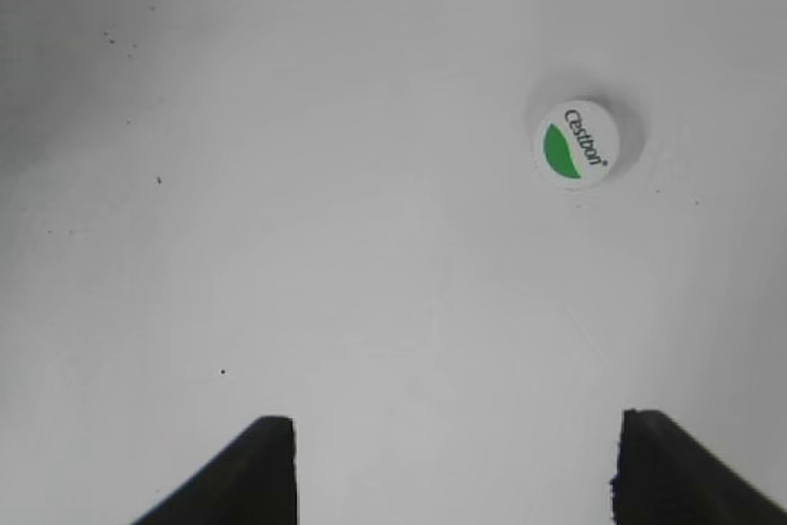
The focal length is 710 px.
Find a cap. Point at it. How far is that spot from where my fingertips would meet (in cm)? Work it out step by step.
Where the fingertips would meet: pixel (457, 468), depth ≈ 12.1 cm
Cap: pixel (577, 140), depth ≈ 24.3 cm
Ahead = object depth - fingertip depth = 24.3 - 12.1 = 12.2 cm
Right of the fingertips ≈ 4.0 cm
Down from the fingertips ≈ -8.7 cm
Straight-line distance = sqrt(ahead^2 + right^2 + down^2) = sqrt(12.2^2 + 4.0^2 + (-8.7)^2) = 15.5 cm
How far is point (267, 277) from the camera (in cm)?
28.1
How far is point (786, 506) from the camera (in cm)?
27.0
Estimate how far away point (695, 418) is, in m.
0.268
